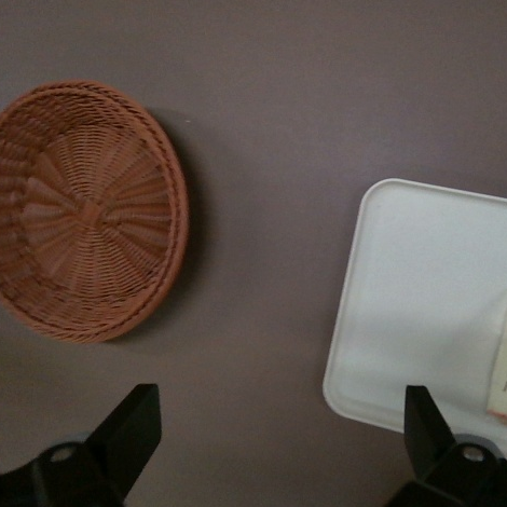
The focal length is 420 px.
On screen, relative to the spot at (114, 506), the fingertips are higher.
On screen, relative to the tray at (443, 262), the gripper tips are lower.
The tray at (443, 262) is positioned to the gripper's right.
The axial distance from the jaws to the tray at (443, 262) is 28 centimeters.
